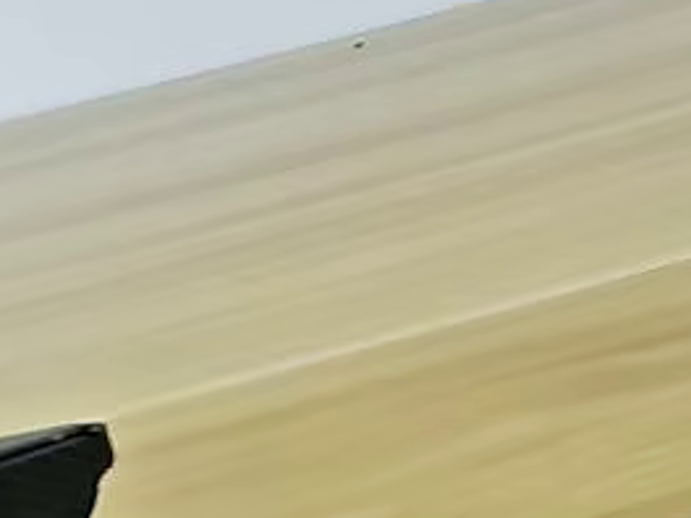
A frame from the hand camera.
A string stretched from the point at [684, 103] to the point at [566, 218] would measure 10.1 centimeters.
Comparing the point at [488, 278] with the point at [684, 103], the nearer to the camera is the point at [488, 278].
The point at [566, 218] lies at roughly 23.6 centimeters from the camera.
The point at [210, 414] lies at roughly 19.5 centimeters from the camera.
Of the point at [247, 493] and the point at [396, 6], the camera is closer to the point at [247, 493].
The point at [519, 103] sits 35.5 centimeters from the camera.
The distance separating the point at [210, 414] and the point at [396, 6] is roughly 43.6 centimeters.
